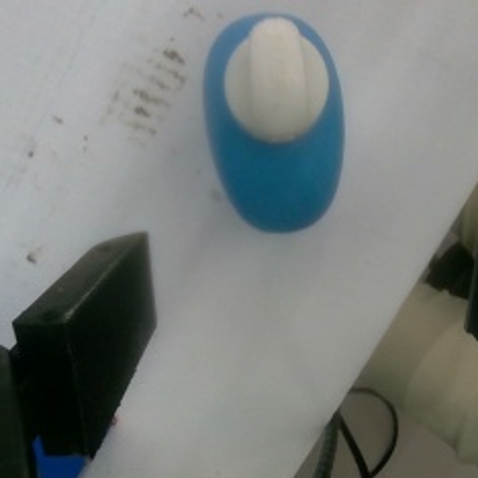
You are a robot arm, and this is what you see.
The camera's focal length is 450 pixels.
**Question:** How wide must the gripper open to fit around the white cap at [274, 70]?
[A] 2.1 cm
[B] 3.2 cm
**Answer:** B

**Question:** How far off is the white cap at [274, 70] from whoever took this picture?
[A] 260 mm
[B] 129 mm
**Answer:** B

